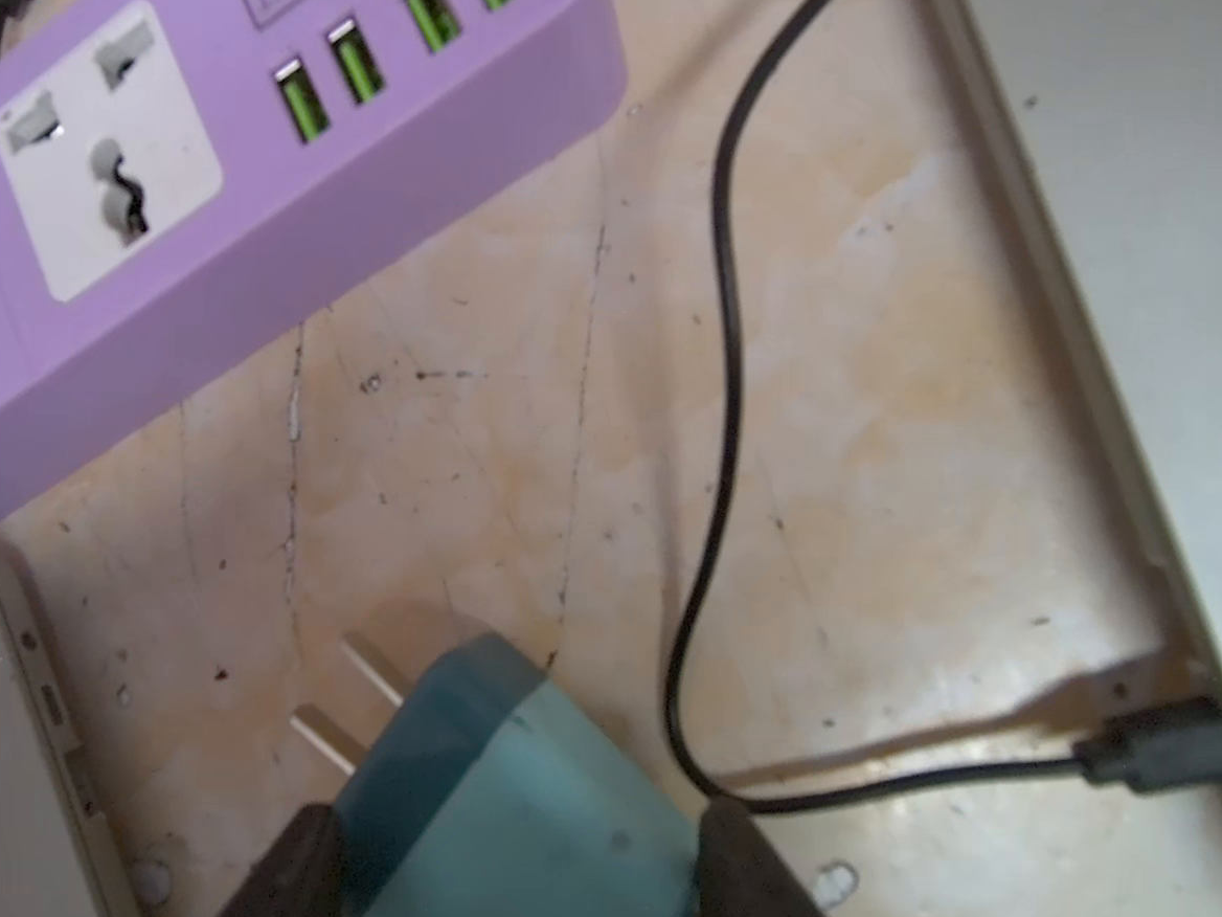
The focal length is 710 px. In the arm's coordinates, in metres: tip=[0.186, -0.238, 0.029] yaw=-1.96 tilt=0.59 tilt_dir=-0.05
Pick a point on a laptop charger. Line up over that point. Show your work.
Laptop charger: pixel (477, 770)
Going straight down, the gripper lands at: (511, 842)
Gap right in the picture ≈ -0.003 m
Gap up in the picture ≈ 0.012 m
Picture right, in the arm's axes = (cos(yaw), sin(yaw)) = (cos(-1.96), sin(-1.96)) = (-0.379, -0.925)
Picture up, in the arm's axes = (-sin(yaw), cos(yaw)) = (0.925, -0.379)
Move = gap right · picture right + gap up · picture up = -0.003 · (-0.379, -0.925) + 0.012 · (0.925, -0.379) = (0.012, -0.002) m
Goal = tip + move = (0.186, -0.238) + (0.012, -0.002) = (0.198, -0.240) m
Distance to move = √(0.012² + (-0.002)²) = 0.012 m
Lined up already (within 0.02 m)? 0.012 < 0.02, so yes
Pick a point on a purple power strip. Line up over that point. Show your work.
Purple power strip: pixel (173, 180)
Going straight down, the gripper lands at: (511, 842)
Gap right in the picture ≈ -0.049 m
Gap up in the picture ≈ 0.088 m
Picture right, in the arm's axes = (cos(yaw), sin(yaw)) = (cos(-1.96), sin(-1.96)) = (-0.379, -0.925)
Picture up, in the arm's axes = (-sin(yaw), cos(yaw)) = (0.925, -0.379)
Move = gap right · picture right + gap up · picture up = -0.049 · (-0.379, -0.925) + 0.088 · (0.925, -0.379) = (0.100, 0.012) m
Goal = tip + move = (0.186, -0.238) + (0.100, 0.012) = (0.286, -0.226) m
Distance to move = √(0.100² + 0.012²) = 0.101 m
Lined up already (within 0.02 m)? 0.101 ≥ 0.02, so no
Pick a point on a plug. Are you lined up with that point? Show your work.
Plug: pixel (1163, 744)
Going straight down, the gripper lands at: (511, 842)
Gap right in the picture ≈ 0.083 m
Gap up in the picture ≈ 0.014 m
Picture right, in the arm's axes = (cos(yaw), sin(yaw)) = (cos(-1.96), sin(-1.96)) = (-0.379, -0.925)
Picture up, in the arm's axes = (-sin(yaw), cos(yaw)) = (0.925, -0.379)
Move = gap right · picture right + gap up · picture up = 0.083 · (-0.379, -0.925) + 0.014 · (0.925, -0.379) = (-0.019, -0.082) m
Goal = tip + move = (0.186, -0.238) + (-0.019, -0.082) = (0.167, -0.320) m
Distance to move = √((-0.019)² + (-0.082)²) = 0.084 m
Lined up (within 0.02 m)? 0.084 ≥ 0.02, so no
